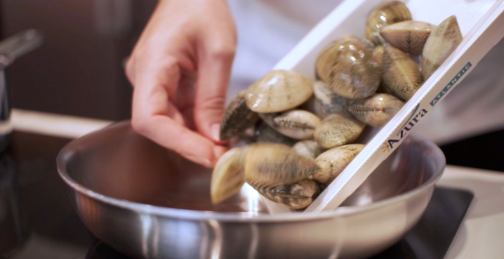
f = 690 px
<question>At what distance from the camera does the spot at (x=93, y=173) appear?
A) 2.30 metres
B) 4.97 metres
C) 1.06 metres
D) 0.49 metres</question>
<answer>D)</answer>
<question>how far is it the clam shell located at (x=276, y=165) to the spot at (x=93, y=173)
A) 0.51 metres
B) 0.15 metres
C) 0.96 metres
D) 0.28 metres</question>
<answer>B)</answer>
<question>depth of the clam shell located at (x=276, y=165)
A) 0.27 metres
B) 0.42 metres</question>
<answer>B)</answer>
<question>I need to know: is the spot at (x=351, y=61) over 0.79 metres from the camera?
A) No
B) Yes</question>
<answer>A)</answer>
